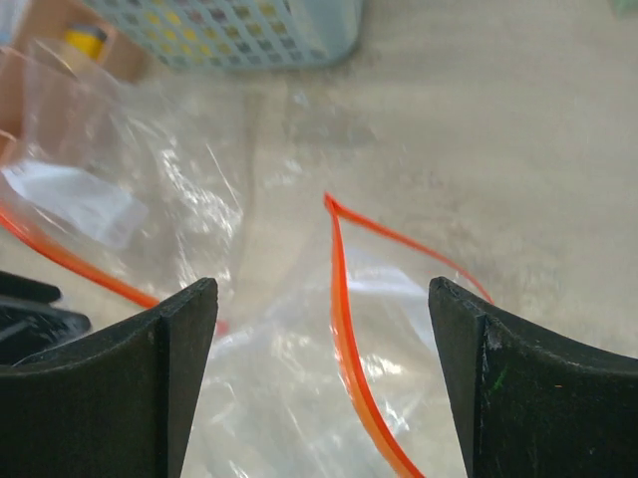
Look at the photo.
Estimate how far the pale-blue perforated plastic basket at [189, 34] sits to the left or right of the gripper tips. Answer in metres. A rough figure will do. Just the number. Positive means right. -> -0.12
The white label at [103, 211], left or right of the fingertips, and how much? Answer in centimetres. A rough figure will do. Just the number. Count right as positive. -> -20
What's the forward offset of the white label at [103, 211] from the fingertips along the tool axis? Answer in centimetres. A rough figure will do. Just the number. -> 16
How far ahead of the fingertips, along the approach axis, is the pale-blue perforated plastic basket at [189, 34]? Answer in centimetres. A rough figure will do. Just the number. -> 29
